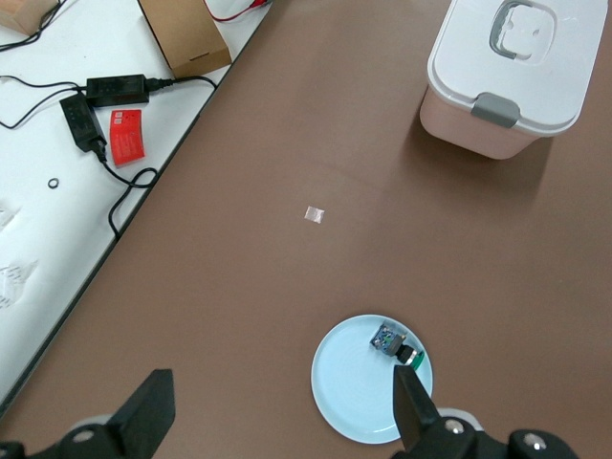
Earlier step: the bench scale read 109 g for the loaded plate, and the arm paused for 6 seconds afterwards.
Determine the displacement, expressed in the gripper frame, that brings the fingertips to the blue plate at pixel (349,396). [millimetres] No need to be exact.
=> Right by 71 mm, down by 221 mm and forward by 382 mm.
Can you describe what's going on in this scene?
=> Two dark gripper fingers reach in over a brown surface, with one of them over a round plate holding a small electronic-looking part. A lidded container sits further back, and a white table to the left holds cables, black adapters and cardboard.
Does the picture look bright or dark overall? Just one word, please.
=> Bright
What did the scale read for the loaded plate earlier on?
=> It read 109 g.
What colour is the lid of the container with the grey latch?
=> The lid is white.
